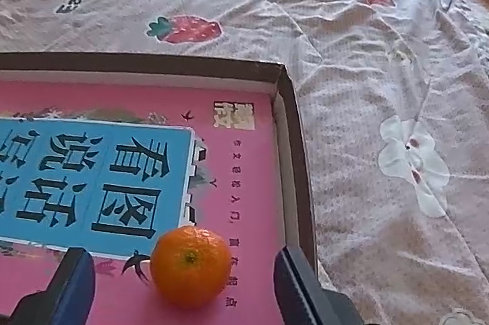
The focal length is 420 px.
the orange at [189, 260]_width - 39 mm.
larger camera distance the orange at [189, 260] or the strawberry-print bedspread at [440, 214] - The strawberry-print bedspread.
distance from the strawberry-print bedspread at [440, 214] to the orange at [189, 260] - 191 mm.
